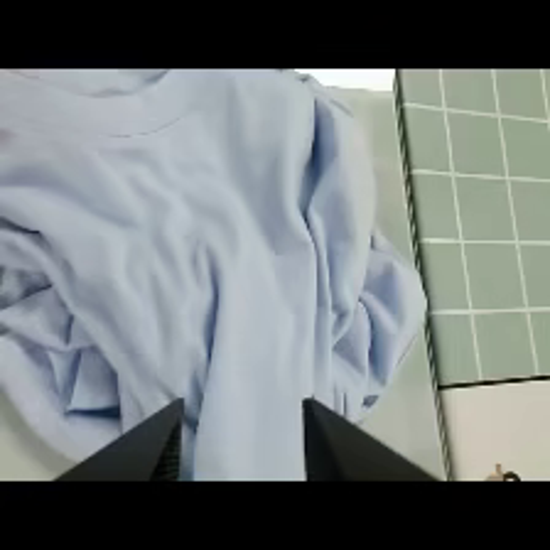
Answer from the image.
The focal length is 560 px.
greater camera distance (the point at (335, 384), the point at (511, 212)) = point at (511, 212)
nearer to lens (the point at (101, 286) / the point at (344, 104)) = point at (101, 286)
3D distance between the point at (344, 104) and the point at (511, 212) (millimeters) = 154
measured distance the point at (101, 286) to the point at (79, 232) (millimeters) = 33
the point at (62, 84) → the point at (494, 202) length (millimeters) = 317
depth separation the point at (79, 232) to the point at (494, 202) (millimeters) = 112
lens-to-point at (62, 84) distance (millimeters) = 336
